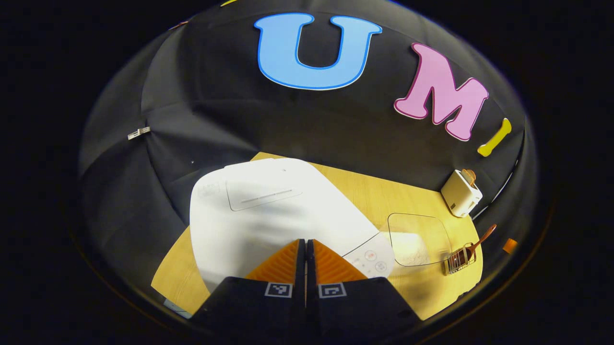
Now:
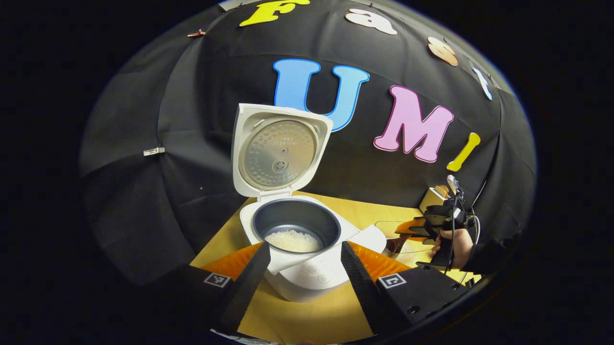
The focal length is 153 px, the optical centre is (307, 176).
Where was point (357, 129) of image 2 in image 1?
[371, 88]
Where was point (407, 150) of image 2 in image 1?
[436, 121]
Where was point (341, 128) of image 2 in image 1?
[348, 84]
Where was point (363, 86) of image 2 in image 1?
[375, 39]
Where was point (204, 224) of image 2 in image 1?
hidden
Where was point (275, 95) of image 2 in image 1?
[258, 52]
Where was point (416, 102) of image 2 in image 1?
[446, 66]
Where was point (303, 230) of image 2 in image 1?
hidden
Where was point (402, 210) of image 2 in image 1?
[422, 192]
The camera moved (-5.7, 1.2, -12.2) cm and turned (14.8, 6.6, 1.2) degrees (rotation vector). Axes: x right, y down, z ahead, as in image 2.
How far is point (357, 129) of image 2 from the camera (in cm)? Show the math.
Same point in image 1: (371, 88)
Lens distortion: too large to triangulate
Depth: about 50.4 cm
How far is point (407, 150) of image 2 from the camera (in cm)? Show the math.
Same point in image 1: (436, 121)
Lens distortion: too large to triangulate
Depth: about 52.5 cm
